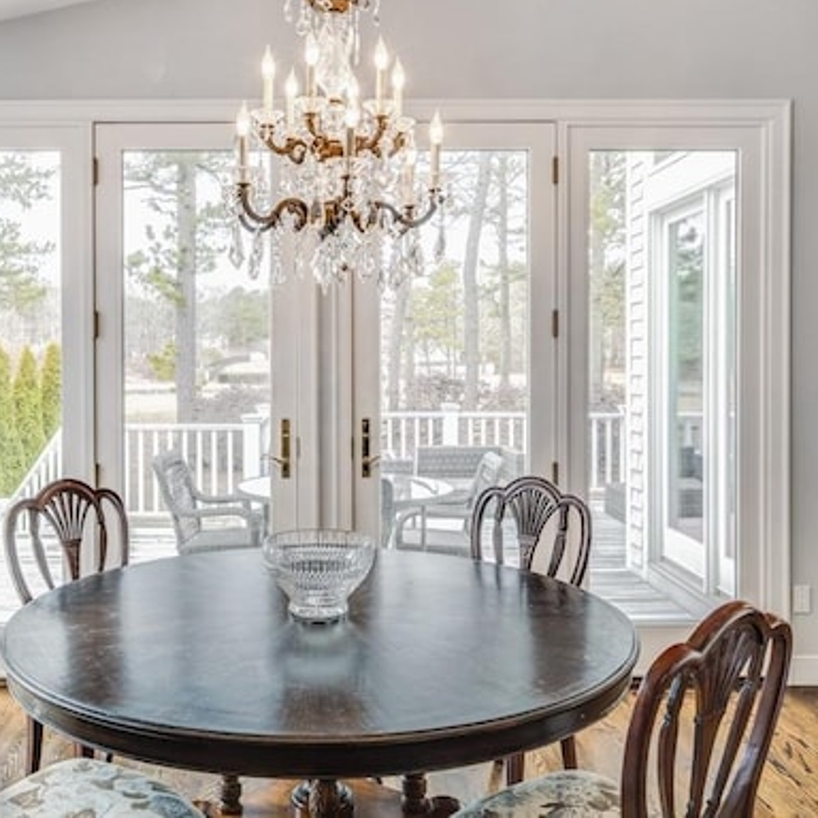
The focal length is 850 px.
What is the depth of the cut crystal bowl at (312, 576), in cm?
193.5
